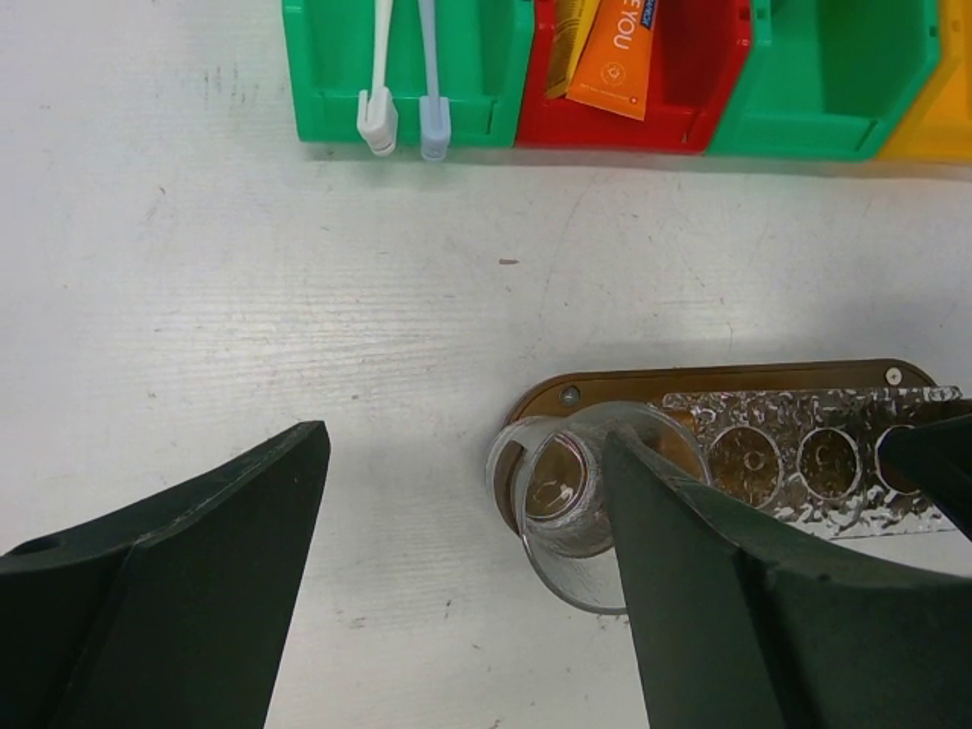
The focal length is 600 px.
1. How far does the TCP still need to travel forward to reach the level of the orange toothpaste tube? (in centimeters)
Around 25.9 centimeters
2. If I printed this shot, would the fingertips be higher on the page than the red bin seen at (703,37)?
No
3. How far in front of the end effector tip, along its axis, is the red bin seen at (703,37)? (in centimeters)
Around 27.9 centimeters
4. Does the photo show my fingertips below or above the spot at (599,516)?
Above
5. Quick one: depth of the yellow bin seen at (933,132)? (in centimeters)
Around 38.0 centimeters
